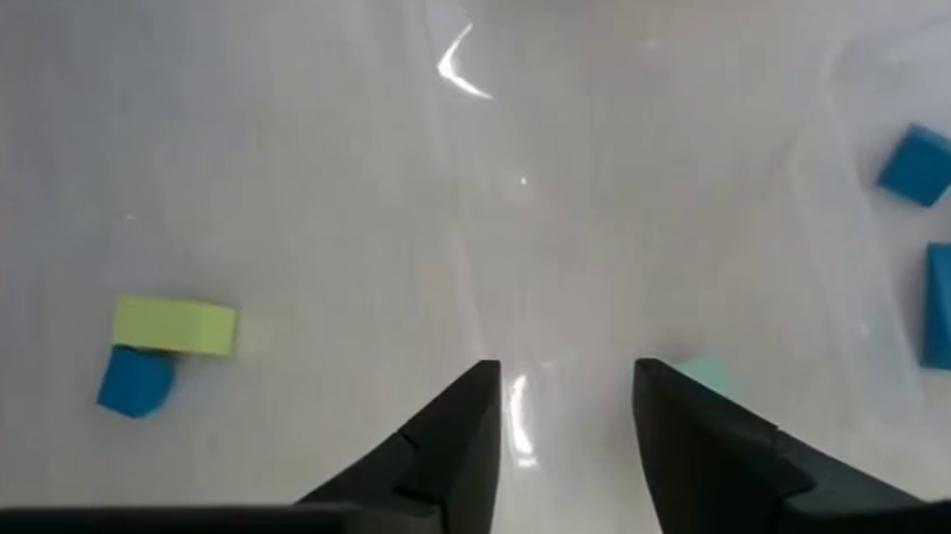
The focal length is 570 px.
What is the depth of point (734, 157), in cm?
33.0
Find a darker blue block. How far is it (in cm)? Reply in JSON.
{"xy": [925, 166], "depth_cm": 29.3}
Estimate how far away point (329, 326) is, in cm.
35.0
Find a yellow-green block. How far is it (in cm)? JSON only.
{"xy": [185, 326], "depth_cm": 33.4}
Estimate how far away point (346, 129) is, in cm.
37.5
